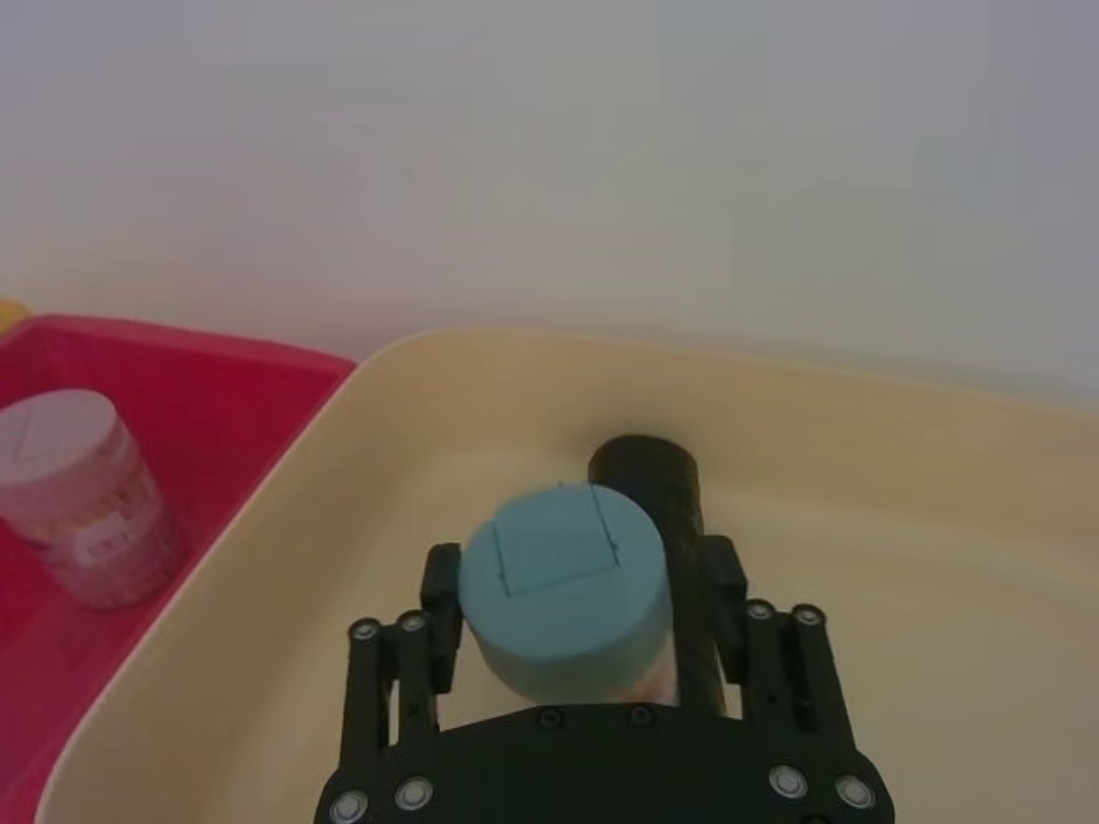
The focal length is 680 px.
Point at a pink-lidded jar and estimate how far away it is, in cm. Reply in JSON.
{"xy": [81, 498], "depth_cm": 24.4}
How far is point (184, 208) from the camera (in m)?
0.363
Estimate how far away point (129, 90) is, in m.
0.329
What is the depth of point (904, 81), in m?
0.243
